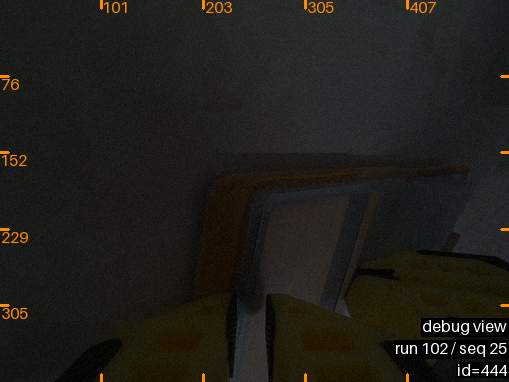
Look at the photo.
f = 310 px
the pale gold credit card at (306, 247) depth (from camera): 0.101 meters
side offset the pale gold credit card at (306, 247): 0.018 meters to the right
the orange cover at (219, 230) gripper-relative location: 0.008 meters to the left, then 0.028 meters up, then 0.002 meters back
